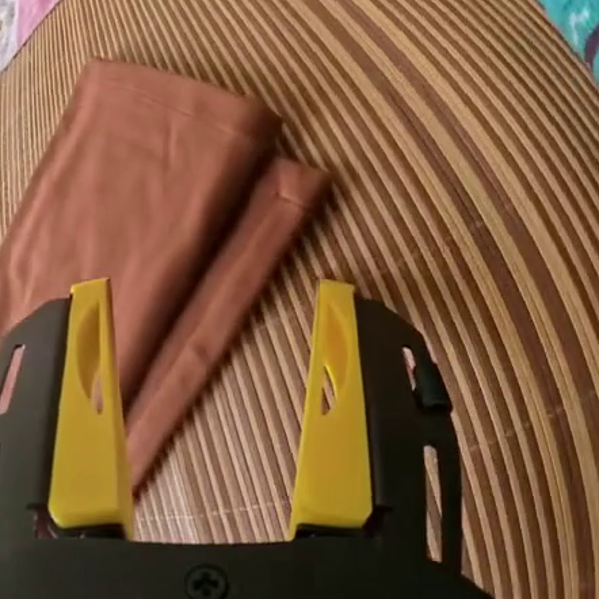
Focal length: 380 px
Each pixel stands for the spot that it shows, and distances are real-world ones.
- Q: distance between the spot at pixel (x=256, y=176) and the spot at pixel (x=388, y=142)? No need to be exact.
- 0.08 m.
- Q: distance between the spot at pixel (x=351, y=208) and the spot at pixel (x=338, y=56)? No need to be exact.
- 0.10 m.
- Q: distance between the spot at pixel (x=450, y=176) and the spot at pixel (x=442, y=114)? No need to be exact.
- 0.04 m.
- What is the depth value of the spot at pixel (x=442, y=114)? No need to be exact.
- 0.19 m.
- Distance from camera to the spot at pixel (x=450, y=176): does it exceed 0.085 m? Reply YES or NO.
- YES.
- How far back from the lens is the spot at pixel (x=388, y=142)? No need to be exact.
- 0.20 m.
